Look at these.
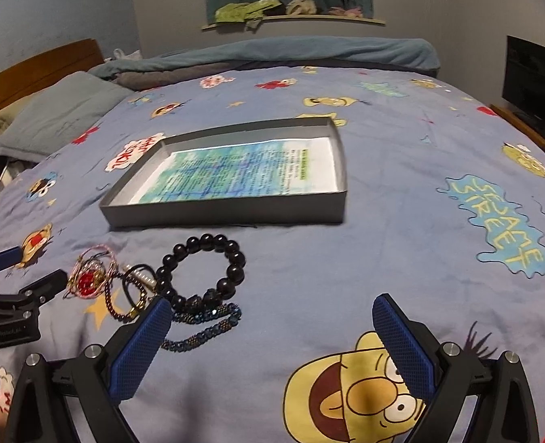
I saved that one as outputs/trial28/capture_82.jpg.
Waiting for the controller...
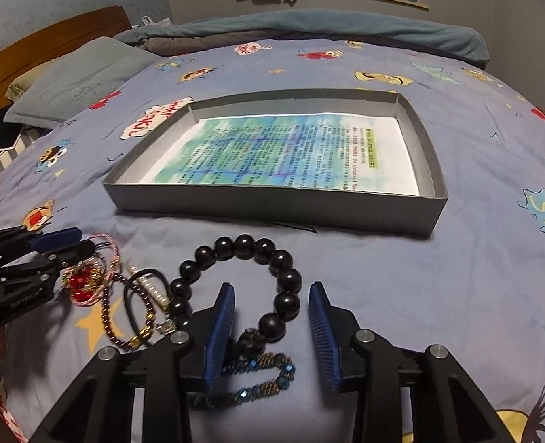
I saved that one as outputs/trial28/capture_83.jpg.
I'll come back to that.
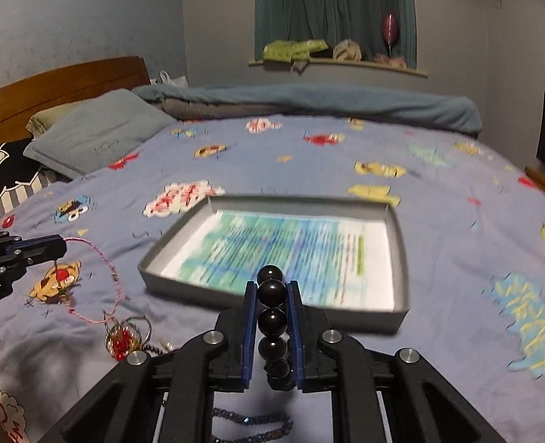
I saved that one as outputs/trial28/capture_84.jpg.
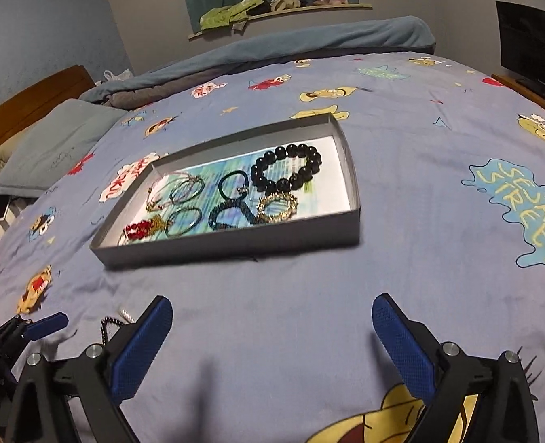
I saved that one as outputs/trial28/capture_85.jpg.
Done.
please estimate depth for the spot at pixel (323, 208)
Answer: about 22.0cm
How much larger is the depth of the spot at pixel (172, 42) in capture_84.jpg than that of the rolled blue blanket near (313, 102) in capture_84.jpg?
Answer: about 66.6cm
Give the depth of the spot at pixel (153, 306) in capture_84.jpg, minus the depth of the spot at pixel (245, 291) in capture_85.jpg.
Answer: 7.4cm
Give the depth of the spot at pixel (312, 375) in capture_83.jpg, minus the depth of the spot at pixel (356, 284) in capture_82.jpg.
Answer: -7.3cm
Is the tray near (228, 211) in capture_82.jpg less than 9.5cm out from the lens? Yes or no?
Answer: no
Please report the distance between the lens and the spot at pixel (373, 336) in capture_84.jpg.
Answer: about 19.5cm
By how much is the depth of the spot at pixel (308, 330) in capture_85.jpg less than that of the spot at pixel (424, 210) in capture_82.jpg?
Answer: 8.5cm
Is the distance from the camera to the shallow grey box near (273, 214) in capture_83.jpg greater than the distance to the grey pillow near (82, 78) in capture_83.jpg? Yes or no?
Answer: no
